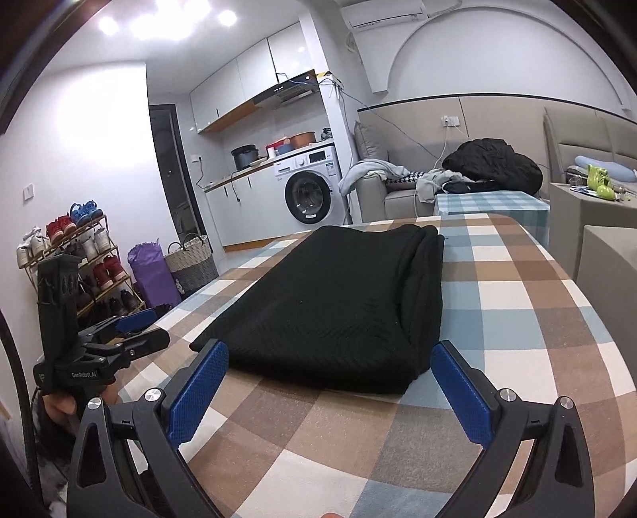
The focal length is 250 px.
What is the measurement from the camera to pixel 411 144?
7.164ft

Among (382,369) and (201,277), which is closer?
(382,369)

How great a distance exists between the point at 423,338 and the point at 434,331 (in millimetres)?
18

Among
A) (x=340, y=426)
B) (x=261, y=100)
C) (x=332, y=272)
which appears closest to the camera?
(x=340, y=426)

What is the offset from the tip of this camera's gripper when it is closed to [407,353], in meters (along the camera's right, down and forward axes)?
(0.057, 0.019, 0.033)

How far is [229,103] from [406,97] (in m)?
2.159

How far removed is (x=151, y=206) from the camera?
180.1 centimetres

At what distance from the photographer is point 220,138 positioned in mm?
3034

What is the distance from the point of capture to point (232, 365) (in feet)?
0.759

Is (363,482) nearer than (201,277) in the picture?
Yes

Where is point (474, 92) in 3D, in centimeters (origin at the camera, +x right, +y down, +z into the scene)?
(155.1, -192.6, 163.2)

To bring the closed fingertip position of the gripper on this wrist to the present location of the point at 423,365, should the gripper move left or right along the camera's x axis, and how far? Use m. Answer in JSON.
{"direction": "right", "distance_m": 0.074}

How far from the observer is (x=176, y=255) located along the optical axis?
1514 mm

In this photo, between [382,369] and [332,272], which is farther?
[332,272]

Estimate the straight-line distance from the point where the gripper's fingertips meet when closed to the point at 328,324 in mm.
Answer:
99

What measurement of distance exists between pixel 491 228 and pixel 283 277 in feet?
1.358

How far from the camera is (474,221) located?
0.466m

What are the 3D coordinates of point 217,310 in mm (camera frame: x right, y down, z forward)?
(-182, 57, 371)

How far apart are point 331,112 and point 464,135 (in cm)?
138.4

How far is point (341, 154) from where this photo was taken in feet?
6.844

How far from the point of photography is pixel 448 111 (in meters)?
1.870

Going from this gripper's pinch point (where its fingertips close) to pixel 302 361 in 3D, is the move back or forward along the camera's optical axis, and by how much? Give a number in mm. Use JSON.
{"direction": "forward", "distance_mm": 60}

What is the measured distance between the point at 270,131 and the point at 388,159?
1660 mm

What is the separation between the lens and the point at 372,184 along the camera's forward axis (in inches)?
71.02

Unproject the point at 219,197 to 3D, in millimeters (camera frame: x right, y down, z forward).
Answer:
(-1454, -1078, 2947)

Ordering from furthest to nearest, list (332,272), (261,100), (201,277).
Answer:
(261,100) > (201,277) > (332,272)

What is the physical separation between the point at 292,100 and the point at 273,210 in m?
1.492
